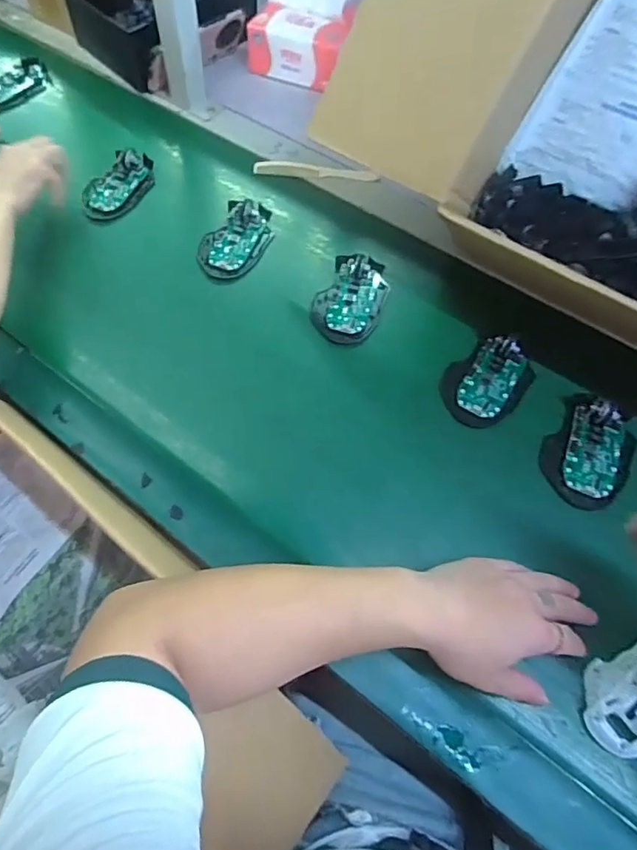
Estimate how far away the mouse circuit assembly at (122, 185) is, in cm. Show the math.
Opposite edges: (146, 154), (89, 219)
True span ≈ 11.5 cm
Apparent span = √((146 − 89)² + (219 − 154)²) = 86 px
Focal length ≈ 540 px
Depth = focal length × true span ÷ apparent span = 540 × 11.5 ÷ 86 = 72.2 cm
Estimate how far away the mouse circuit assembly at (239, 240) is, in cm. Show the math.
Opposite edges: (263, 204), (210, 278)
True span ≈ 11.1 cm
Apparent span = √((263 − 210)² + (278 − 204)²) = 91 px
Depth = focal length × true span ÷ apparent span = 540 × 11.1 ÷ 91 = 65.9 cm
